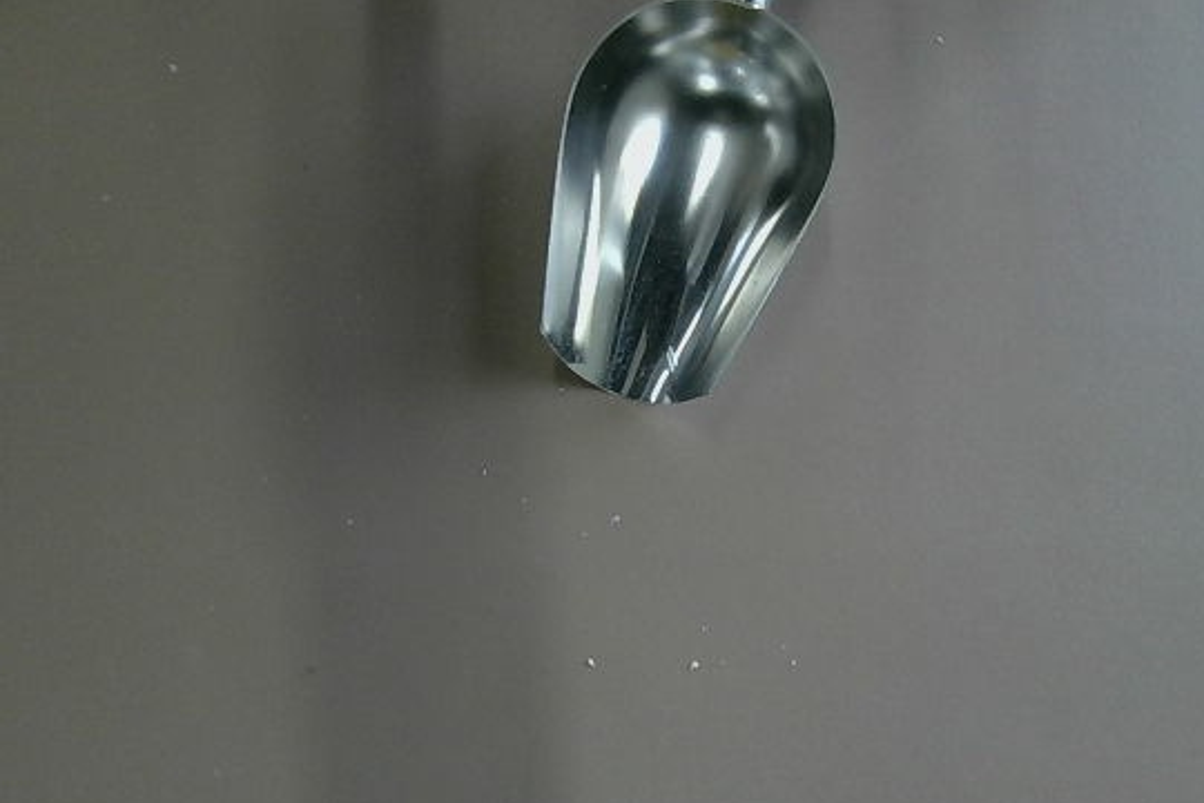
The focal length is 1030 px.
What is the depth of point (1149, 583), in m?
0.399
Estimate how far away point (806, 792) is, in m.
0.393
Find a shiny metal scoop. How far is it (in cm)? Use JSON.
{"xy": [681, 221], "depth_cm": 38.0}
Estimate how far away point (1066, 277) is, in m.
0.405
